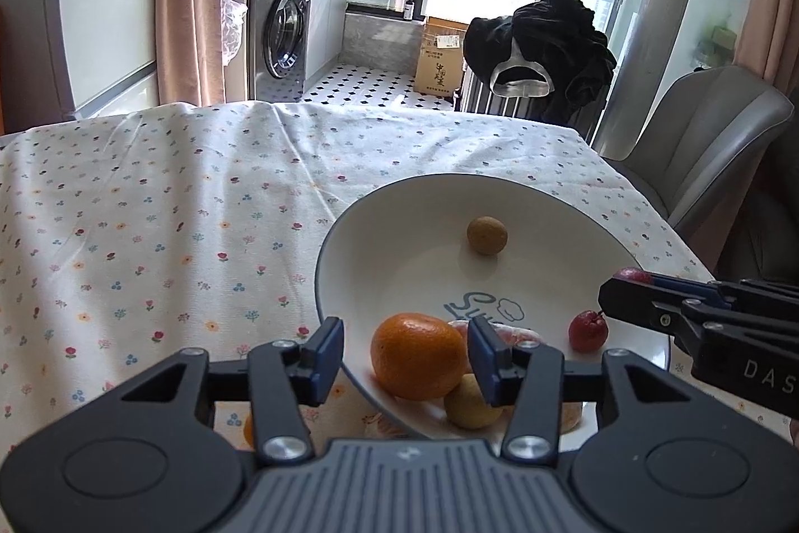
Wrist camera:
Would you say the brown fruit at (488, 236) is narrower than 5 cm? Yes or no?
yes
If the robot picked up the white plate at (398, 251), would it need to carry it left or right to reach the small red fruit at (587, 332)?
right
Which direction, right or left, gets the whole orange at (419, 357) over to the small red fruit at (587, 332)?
right
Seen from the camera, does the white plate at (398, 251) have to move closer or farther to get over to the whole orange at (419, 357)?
closer
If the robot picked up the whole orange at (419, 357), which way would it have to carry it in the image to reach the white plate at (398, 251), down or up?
up
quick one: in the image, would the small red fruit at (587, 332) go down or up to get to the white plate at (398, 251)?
up
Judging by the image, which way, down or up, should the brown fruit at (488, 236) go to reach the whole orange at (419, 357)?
down
